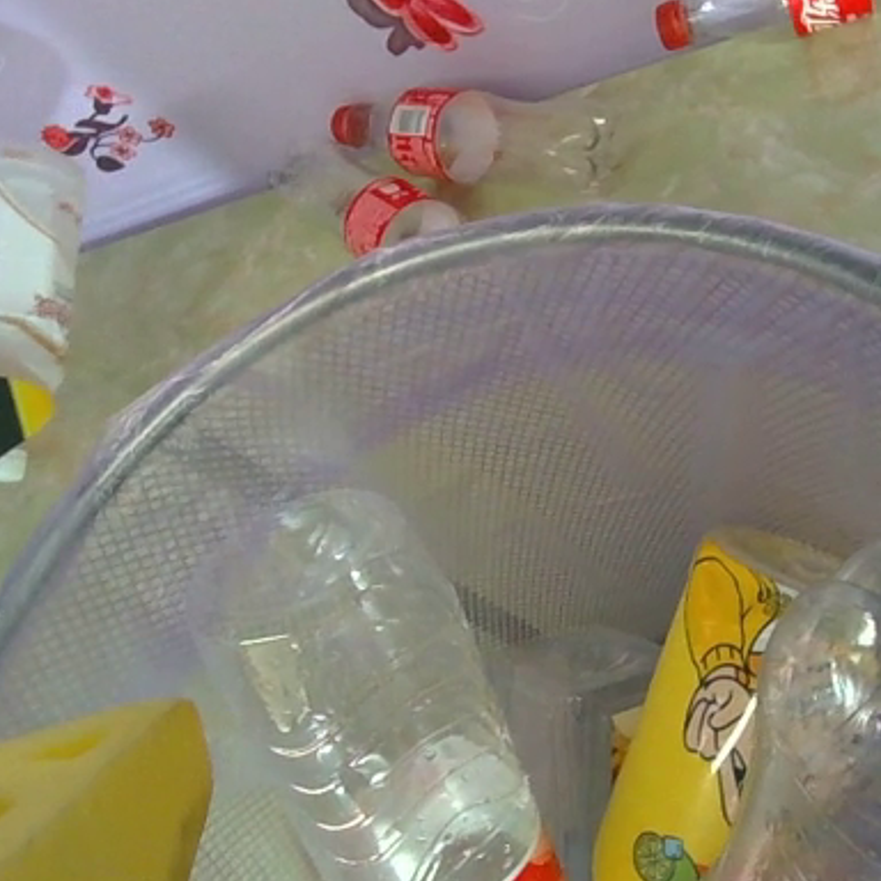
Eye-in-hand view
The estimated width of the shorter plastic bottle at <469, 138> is 63 mm.
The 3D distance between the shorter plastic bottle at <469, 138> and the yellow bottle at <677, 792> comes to 455 mm.
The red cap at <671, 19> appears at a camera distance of 560 mm.
